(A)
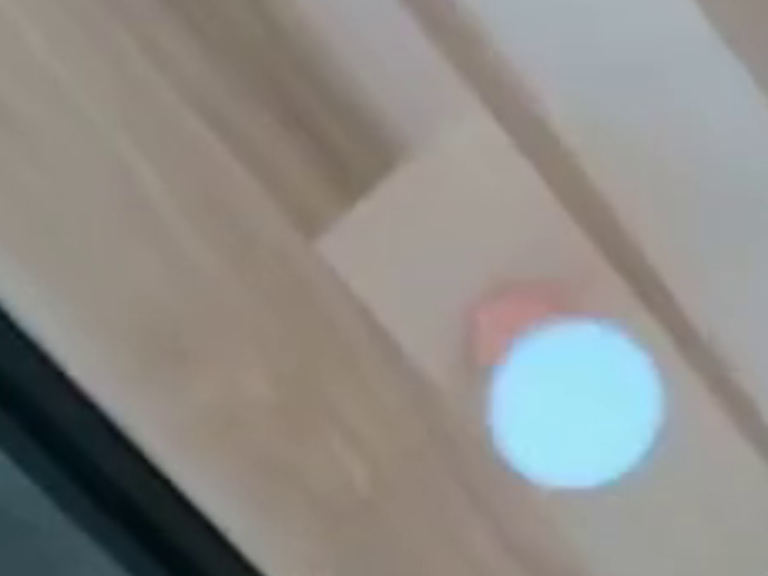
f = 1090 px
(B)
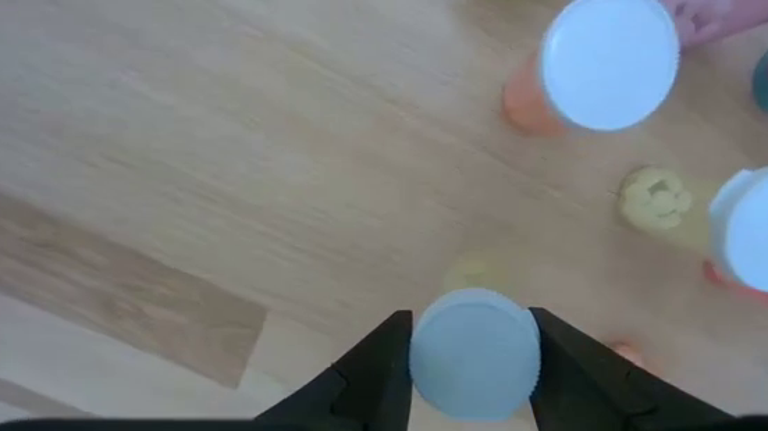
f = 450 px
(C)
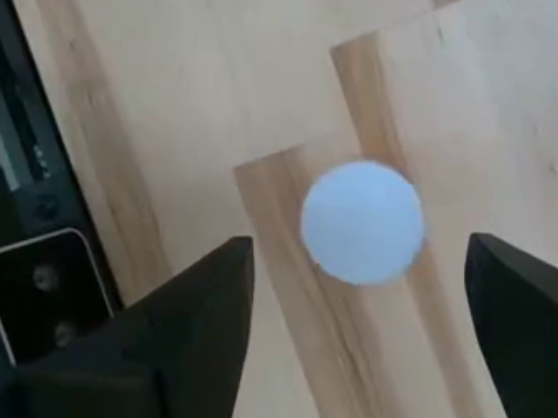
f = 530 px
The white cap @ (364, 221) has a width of 2.6 centimetres.
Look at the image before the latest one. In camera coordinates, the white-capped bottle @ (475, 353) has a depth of 8.6 centimetres.
